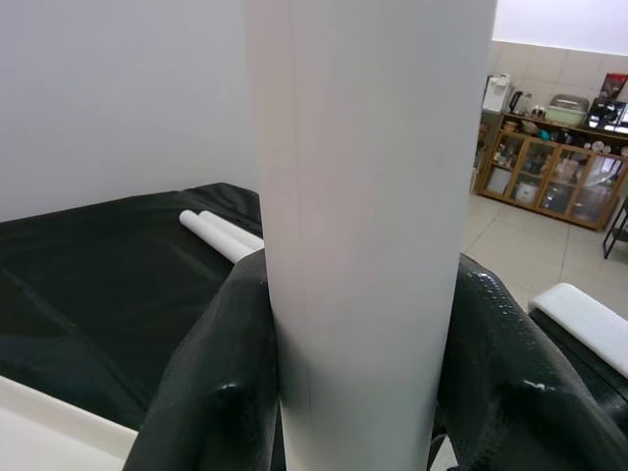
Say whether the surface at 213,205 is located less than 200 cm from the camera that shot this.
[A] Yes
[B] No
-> A
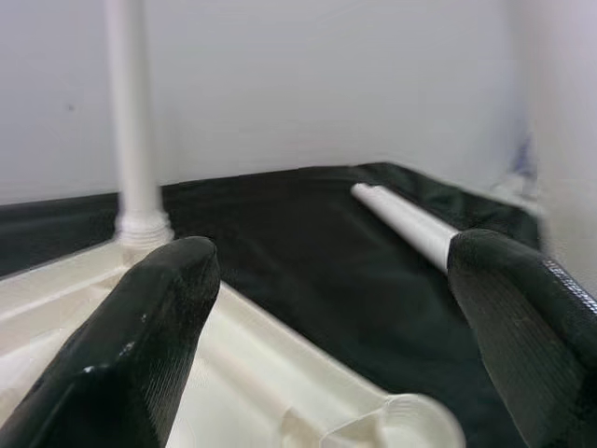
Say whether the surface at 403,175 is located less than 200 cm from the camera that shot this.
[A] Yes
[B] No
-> A
